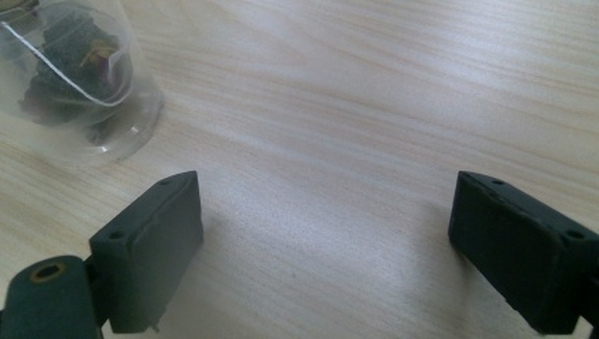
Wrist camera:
Input: Point (449, 276) to point (105, 191), how far?
Options: 7.0 cm | 12.2 cm
Output: 12.2 cm
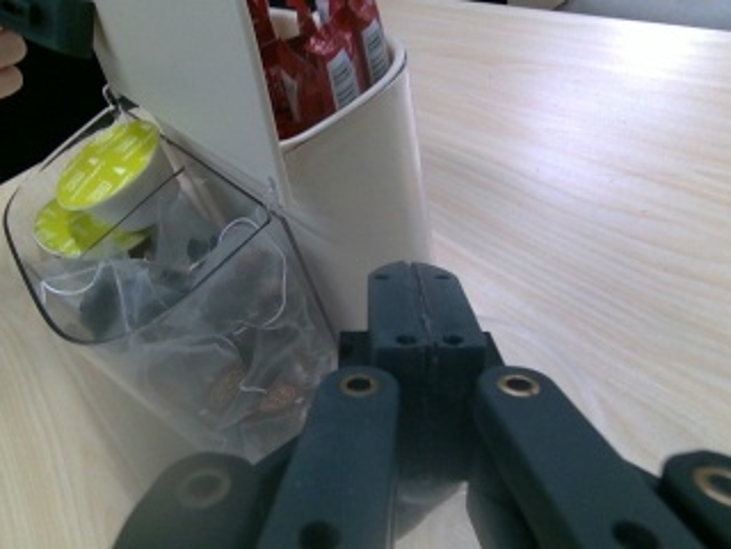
Input: Point (259, 174) to point (206, 424), how far?
Options: 2.4 cm | 10.6 cm | 5.0 cm | 1.1 cm
Output: 10.6 cm
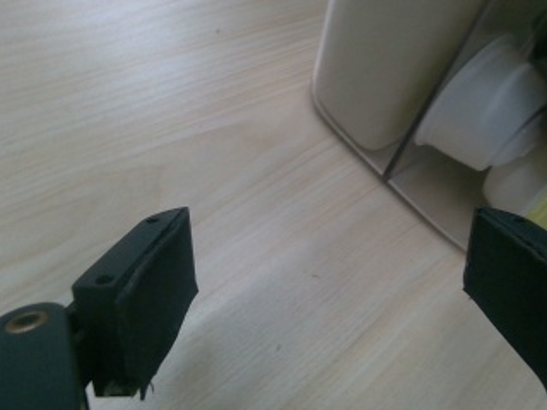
Input: Point (139, 188) to point (534, 115), how far?
Options: 15.5 cm | 7.4 cm
Output: 15.5 cm
